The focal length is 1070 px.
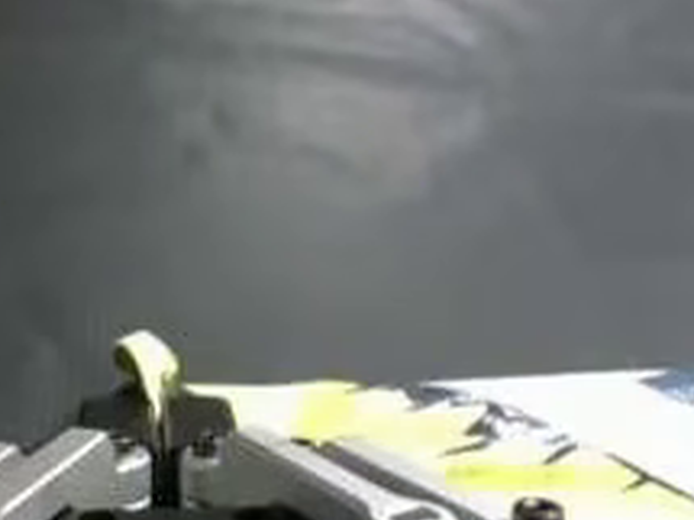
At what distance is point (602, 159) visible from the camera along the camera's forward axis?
1.218ft

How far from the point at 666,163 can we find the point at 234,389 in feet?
0.629

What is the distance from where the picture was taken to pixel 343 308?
0.932 feet

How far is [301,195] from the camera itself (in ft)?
1.044

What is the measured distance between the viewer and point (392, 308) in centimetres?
28.8

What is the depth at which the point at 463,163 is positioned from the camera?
1.149 ft

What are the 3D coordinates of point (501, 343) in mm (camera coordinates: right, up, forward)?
(37, -20, 287)

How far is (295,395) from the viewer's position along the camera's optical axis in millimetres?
254

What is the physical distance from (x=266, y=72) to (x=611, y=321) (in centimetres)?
13.9

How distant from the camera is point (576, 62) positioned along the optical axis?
42.0cm

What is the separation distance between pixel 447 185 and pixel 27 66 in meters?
0.141

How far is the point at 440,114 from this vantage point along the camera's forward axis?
1.215 feet

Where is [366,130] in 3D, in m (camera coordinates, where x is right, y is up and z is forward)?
(0.005, 0.042, 0.353)

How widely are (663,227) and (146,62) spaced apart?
0.560 ft

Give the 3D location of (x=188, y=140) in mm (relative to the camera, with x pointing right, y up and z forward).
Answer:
(-49, 37, 326)

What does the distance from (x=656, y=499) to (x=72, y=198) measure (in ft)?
0.529

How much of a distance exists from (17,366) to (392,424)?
8.7 centimetres

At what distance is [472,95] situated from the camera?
385 mm
